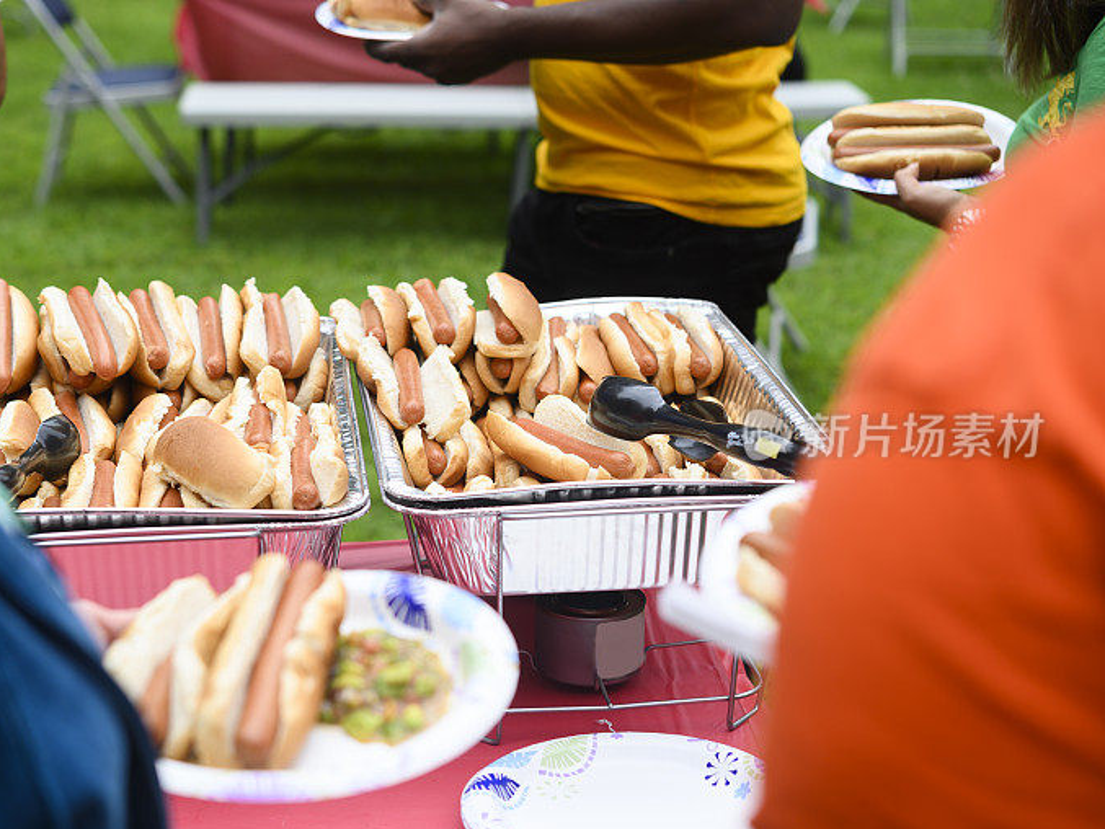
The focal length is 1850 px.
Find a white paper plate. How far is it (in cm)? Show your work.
Position in the image: (382, 762)
Endpoints: (180, 795), (500, 619)
Size in pixels = √((500 - 180)² + (795 - 619)²) = 365 px
Real size ≈ 24.7 cm
Depth = focal length · real size / size in pixels = 1850 · 24.7 / 365 = 125.2 cm
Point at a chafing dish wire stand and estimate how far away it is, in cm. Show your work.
Position in the image: (596, 514)
Endpoints: (420, 567), (821, 443)
Size in pixels = √((821 - 420)² + (567 - 443)²) = 420 px
Real size ≈ 35.7 cm
Depth = focal length · real size / size in pixels = 1850 · 35.7 / 420 = 157.2 cm
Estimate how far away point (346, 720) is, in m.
1.26
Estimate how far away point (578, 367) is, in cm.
190.7
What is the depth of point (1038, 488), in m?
0.88
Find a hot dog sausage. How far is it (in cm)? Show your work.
Position in the image: (271, 668)
Endpoints: (245, 766), (306, 562)
Size in pixels = √((306 - 245)² + (766 - 562)²) = 213 px
Real size ≈ 14.3 cm
Depth = focal length · real size / size in pixels = 1850 · 14.3 / 213 = 124.2 cm
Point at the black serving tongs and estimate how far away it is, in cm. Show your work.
Position in the image: (663, 418)
Endpoints: (593, 398), (798, 457)
Size in pixels = √((798 - 593)² + (457 - 398)²) = 213 px
Real size ≈ 19.8 cm
Depth = focal length · real size / size in pixels = 1850 · 19.8 / 213 = 172.0 cm
